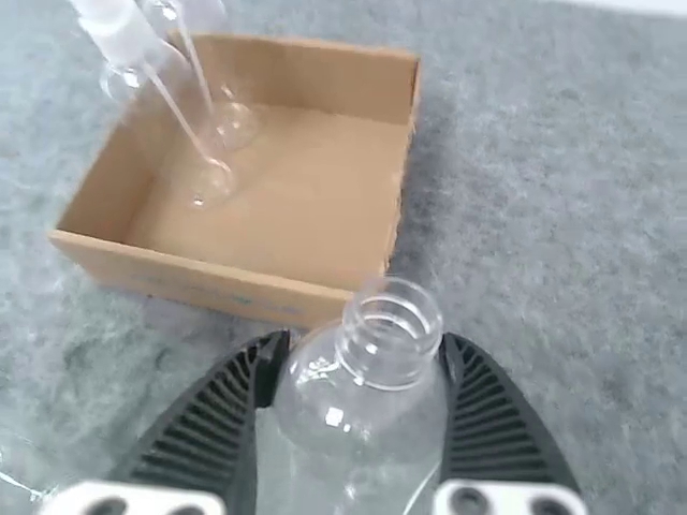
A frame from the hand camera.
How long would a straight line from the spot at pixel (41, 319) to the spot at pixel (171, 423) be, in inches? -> 8.8 in
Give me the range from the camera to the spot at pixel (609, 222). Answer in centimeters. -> 29.1 cm
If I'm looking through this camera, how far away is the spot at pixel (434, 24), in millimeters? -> 385 mm
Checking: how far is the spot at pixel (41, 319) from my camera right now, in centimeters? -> 26.8 cm
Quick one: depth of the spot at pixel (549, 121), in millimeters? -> 331 mm
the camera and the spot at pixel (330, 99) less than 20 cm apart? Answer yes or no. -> no
